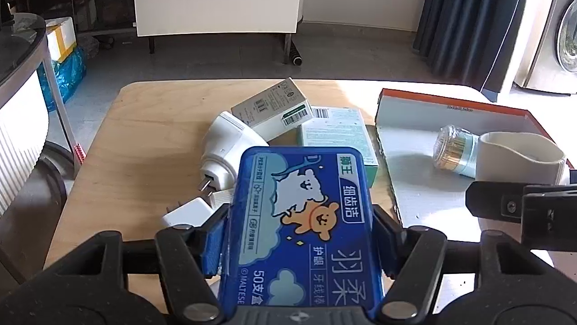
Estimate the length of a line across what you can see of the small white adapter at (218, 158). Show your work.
True size ≈ 5.9 cm
Endpoints: (202, 179), (246, 125)
Size in the image = √((246 − 202)² + (179 − 125)²) = 70 px
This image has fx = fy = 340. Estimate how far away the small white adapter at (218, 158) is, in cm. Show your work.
Depth = focal length × true size ÷ size in the image = 340 × 5.9 ÷ 70 = 28.7 cm
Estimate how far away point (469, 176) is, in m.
0.331
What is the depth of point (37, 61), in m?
0.396
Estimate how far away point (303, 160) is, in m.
0.142
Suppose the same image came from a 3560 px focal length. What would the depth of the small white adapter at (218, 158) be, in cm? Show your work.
Depth = focal length × true size ÷ size in the image = 3560 × 5.9 ÷ 70 = 300.1 cm
